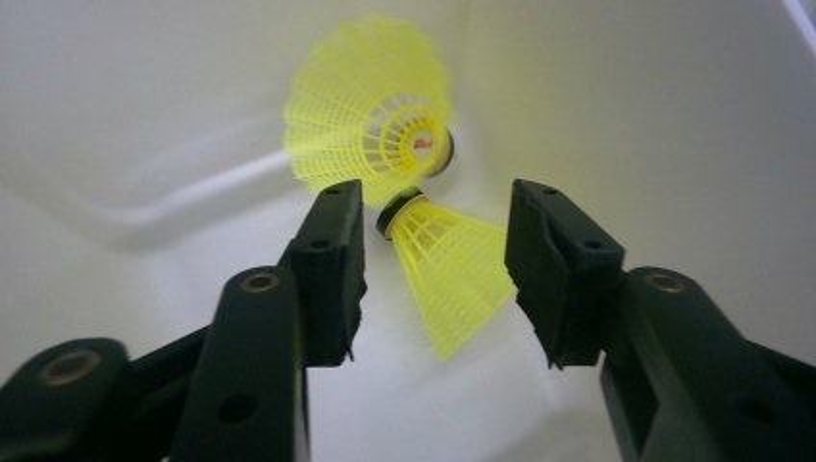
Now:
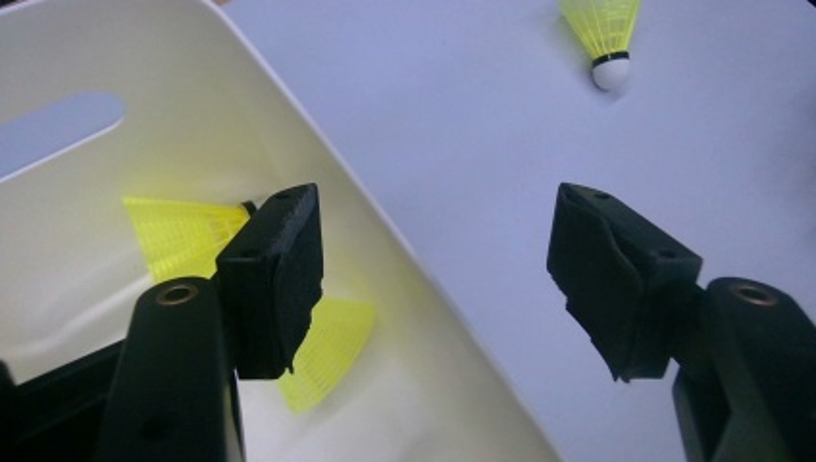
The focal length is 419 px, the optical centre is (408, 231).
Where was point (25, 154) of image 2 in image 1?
out of view
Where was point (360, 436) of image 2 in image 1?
[493, 398]
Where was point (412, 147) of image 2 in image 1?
[597, 68]
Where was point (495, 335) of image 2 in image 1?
hidden
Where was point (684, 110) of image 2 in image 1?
out of view
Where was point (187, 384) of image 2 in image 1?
on the gripper
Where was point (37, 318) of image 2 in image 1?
[139, 181]
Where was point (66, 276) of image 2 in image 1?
[179, 136]
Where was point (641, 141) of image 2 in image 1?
out of view
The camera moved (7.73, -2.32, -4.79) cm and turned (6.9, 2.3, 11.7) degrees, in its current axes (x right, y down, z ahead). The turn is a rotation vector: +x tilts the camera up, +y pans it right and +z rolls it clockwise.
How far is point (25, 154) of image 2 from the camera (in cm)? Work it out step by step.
Match in image 1: out of view, so can't triangulate
Depth by eye ≈ 26.5 cm
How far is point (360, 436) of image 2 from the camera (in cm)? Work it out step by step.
Match in image 1: (493, 398)
Lens distortion: small
Without the rotation = (493, 398) rotated by (-6.9, -2.3, -11.7) degrees = (519, 437)
Parallax in x = 519 − 360 = 159 px
Pixels from centre = 519 − 408 = 111 px
Depth = (focal length × move right − pixels from centre × move ahead) ÷ parallax = (419 × 7.73 − 111 × (-4.79)) ÷ 159 = (3238.87 − (-531.69)) ÷ 159 = 3770.56 ÷ 159 = 23.7 cm
